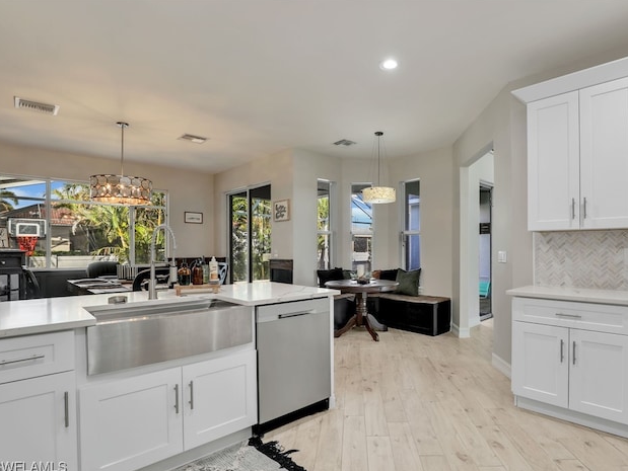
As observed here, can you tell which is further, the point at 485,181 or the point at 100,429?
the point at 485,181

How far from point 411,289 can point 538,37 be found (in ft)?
12.4

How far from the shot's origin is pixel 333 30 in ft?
8.39

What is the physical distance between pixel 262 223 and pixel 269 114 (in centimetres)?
276

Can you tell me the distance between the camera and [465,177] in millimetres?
5146

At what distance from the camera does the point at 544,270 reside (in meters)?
3.11

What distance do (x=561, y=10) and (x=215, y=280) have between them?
295 cm

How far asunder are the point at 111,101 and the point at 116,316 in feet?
8.83

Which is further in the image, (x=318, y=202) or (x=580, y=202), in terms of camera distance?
(x=318, y=202)

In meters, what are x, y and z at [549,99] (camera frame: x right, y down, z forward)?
(1.80, -1.04, 2.77)

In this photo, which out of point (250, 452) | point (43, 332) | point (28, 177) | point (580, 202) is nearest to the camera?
point (43, 332)

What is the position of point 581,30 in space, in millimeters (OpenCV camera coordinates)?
(1896, -1450, 2566)

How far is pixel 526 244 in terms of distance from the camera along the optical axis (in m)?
3.22

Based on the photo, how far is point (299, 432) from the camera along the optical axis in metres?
2.35

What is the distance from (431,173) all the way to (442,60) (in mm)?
2899

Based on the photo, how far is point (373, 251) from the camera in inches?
248

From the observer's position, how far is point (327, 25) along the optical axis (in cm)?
250

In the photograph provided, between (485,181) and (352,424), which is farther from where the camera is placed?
(485,181)

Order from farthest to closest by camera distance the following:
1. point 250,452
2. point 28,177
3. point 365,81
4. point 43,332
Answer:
1. point 28,177
2. point 365,81
3. point 250,452
4. point 43,332

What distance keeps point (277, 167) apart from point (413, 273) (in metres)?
2.80

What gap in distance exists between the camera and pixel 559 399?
2.47m

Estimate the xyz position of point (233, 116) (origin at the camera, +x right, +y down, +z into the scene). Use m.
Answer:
(-0.95, -1.41, 4.29)

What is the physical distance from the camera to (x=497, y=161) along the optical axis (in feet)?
12.0
